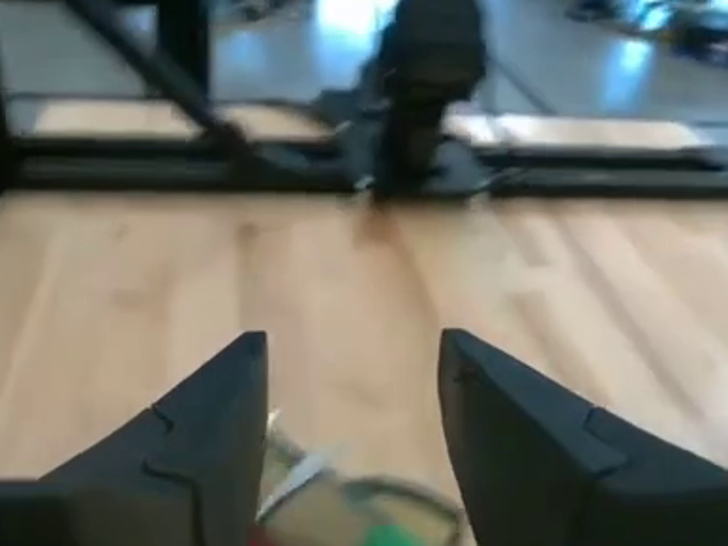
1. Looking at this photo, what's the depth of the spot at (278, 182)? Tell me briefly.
Looks like 0.530 m.
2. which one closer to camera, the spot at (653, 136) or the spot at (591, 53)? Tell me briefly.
The spot at (653, 136), by the look of it.
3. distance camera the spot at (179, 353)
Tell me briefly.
Around 0.377 m.
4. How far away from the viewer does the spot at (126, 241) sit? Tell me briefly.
Roughly 0.454 m from the viewpoint.
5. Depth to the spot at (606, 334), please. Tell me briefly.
Its depth is about 0.456 m.
